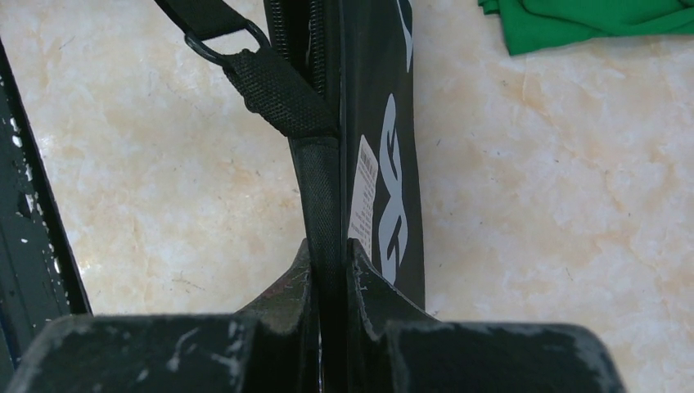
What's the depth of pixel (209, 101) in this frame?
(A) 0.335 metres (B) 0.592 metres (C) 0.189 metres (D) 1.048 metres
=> (A)
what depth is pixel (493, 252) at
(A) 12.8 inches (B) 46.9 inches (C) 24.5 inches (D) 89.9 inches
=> (A)
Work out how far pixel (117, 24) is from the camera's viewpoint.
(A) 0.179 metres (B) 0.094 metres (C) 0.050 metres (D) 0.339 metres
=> (D)
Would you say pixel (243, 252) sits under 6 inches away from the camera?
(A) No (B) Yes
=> (A)
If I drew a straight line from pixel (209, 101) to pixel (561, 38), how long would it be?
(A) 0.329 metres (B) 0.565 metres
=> (A)
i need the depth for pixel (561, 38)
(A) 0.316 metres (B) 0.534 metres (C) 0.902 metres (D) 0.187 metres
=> (A)
